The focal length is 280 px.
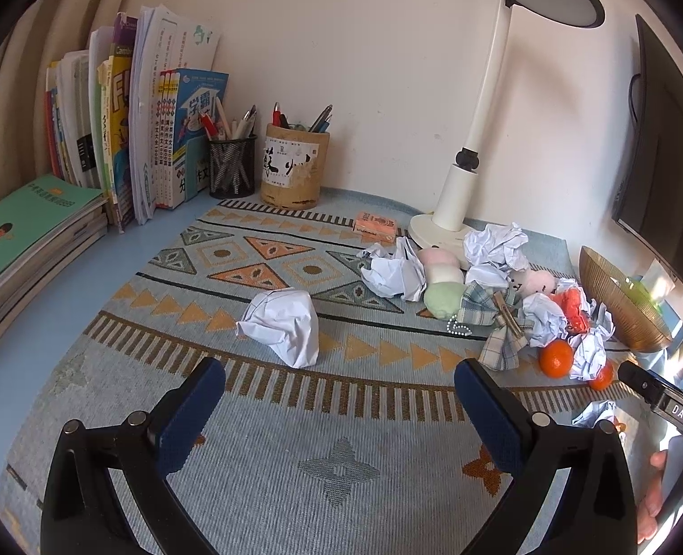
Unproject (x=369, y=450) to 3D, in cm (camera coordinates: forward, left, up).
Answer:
(13.9, -1.7, -10.2)

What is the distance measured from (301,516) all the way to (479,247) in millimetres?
285

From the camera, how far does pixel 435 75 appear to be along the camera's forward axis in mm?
342

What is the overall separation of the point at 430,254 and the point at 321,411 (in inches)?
8.45

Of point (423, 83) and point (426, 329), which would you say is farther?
point (423, 83)

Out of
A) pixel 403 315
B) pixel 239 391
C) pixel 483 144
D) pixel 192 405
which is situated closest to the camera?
pixel 192 405

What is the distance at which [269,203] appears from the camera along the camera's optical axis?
396 millimetres

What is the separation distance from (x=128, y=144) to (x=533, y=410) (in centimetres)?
52.4

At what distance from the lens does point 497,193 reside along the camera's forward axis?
44.4 cm

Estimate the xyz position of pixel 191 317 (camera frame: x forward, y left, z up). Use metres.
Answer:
(0.196, 0.120, -0.032)

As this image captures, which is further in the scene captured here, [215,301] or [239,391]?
[215,301]

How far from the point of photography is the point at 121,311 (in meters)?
0.179

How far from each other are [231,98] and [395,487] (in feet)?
1.805

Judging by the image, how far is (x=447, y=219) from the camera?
0.401 metres

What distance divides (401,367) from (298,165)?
298 mm

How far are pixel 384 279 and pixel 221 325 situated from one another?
0.471 feet

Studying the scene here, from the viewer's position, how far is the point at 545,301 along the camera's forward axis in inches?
8.36

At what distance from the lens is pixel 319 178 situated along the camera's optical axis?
0.397 metres

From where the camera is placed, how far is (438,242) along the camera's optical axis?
0.362 meters

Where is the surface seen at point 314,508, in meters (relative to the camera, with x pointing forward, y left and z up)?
(0.105, 0.013, -0.119)

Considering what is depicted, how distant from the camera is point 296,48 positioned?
1.094 feet

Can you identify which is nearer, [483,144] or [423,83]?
[423,83]

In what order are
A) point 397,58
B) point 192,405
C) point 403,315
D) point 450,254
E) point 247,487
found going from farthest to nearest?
point 397,58 → point 450,254 → point 403,315 → point 247,487 → point 192,405
